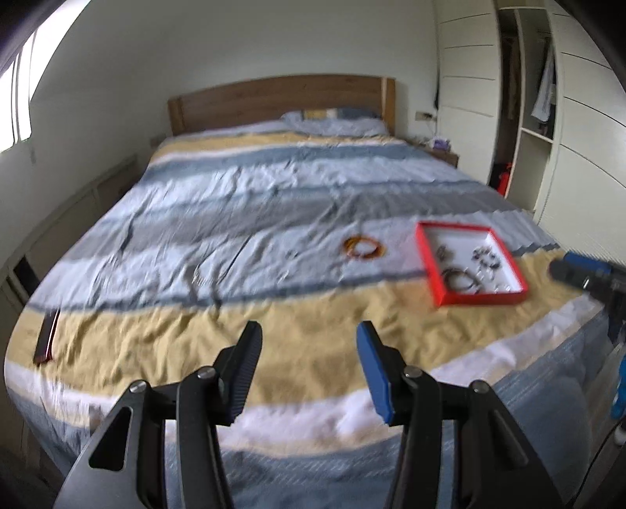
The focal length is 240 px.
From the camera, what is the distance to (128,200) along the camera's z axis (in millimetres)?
795

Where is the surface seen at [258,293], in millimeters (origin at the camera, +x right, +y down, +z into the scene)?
(-85, 49, 389)

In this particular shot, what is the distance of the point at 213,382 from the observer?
0.231ft

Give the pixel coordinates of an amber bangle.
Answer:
[363,248]

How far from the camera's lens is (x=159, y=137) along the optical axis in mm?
1572

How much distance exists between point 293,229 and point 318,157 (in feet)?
2.149

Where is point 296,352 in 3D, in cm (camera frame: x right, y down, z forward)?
(-1.7, 11.4, 29.2)

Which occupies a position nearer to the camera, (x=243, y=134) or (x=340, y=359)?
(x=340, y=359)

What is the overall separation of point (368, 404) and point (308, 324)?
0.460ft

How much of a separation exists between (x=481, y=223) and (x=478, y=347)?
0.404 meters

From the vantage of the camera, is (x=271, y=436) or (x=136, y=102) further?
(x=136, y=102)

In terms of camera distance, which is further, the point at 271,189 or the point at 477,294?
the point at 271,189

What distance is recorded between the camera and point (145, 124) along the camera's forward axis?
1461 millimetres

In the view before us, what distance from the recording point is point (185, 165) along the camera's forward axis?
1.117 m

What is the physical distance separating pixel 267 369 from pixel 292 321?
0.085 m

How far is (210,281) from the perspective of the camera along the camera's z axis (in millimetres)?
412

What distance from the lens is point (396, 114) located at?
172.0 cm

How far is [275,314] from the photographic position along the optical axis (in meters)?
0.352
